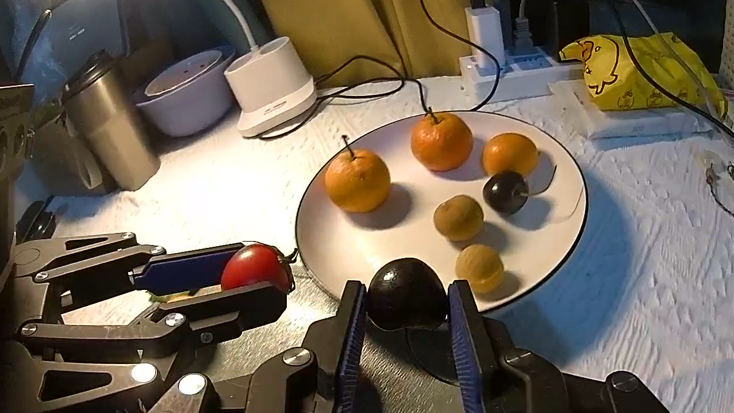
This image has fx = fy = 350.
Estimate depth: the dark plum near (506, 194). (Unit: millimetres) Depth: 203 millimetres.
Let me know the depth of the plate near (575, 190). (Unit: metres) 0.195 metres or so.
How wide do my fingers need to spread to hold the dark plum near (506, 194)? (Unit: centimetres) I'd put it at 2.6 centimetres.
